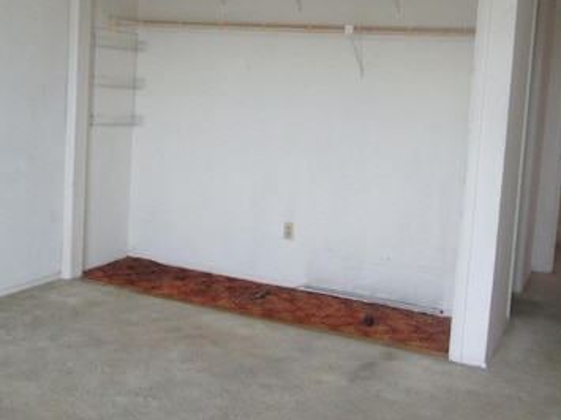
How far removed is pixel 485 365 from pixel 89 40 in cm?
308

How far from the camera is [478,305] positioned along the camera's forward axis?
3.27 meters

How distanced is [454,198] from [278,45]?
5.07 ft

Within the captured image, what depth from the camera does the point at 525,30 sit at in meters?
3.37

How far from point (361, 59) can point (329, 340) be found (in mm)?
1775

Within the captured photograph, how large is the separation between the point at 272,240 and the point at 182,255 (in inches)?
29.3

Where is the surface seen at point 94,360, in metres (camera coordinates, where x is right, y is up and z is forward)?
(-0.89, -0.71, 3.14)

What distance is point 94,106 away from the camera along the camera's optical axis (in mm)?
4336

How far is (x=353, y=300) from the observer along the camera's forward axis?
427cm

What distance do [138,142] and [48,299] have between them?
4.58ft

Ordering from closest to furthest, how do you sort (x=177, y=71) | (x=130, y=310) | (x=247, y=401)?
1. (x=247, y=401)
2. (x=130, y=310)
3. (x=177, y=71)

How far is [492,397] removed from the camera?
3013mm

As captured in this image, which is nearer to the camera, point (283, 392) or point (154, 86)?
point (283, 392)

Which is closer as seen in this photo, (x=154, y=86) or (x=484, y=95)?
(x=484, y=95)

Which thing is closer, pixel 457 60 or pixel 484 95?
pixel 484 95

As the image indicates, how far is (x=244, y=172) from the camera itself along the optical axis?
454 centimetres

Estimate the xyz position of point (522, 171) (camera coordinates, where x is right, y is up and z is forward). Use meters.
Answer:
(1.59, 0.26, 4.20)

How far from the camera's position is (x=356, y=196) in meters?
4.26

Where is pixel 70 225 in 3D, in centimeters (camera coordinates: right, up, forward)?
(-139, -9, 426)

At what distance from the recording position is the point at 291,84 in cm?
430

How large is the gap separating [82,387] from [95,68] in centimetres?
229

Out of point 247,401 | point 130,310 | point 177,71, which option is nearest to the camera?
point 247,401

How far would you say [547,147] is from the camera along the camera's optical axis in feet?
16.8
